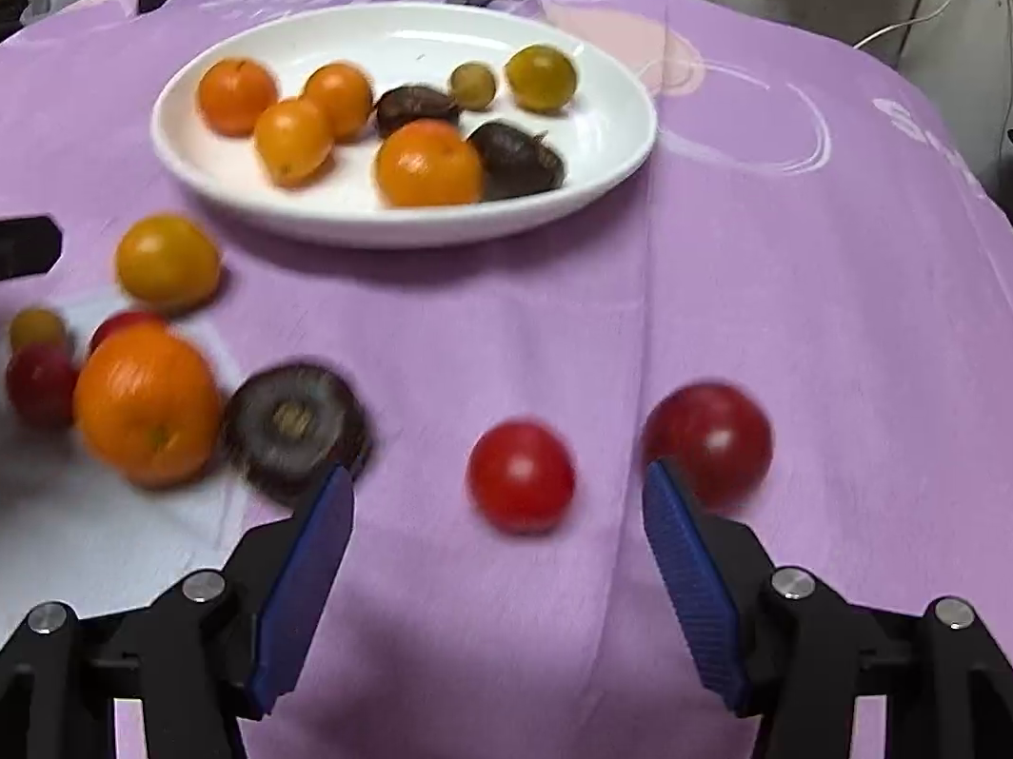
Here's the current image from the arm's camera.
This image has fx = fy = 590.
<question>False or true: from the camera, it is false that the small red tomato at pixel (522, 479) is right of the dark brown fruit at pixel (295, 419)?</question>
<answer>False</answer>
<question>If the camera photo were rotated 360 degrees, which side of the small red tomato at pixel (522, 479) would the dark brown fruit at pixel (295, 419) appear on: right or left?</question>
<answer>Left</answer>
